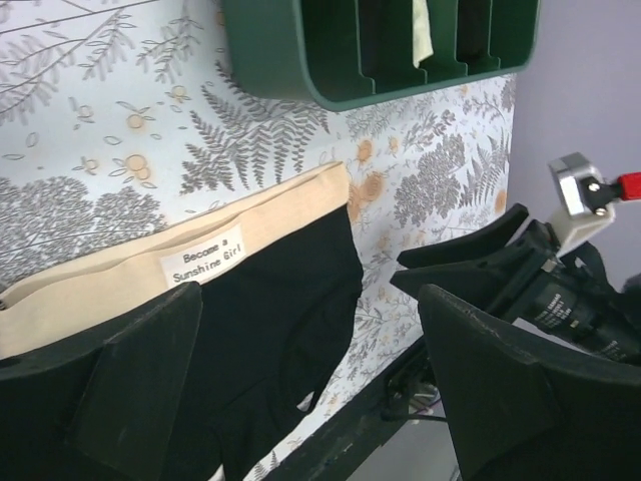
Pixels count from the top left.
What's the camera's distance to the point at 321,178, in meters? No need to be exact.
0.34 m
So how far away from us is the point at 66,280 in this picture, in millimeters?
225 mm
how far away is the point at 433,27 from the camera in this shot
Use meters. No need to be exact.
0.31 m
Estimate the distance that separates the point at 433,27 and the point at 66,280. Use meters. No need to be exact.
0.32 m
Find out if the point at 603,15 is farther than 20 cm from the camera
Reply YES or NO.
YES
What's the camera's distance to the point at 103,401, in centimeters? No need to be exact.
8 cm
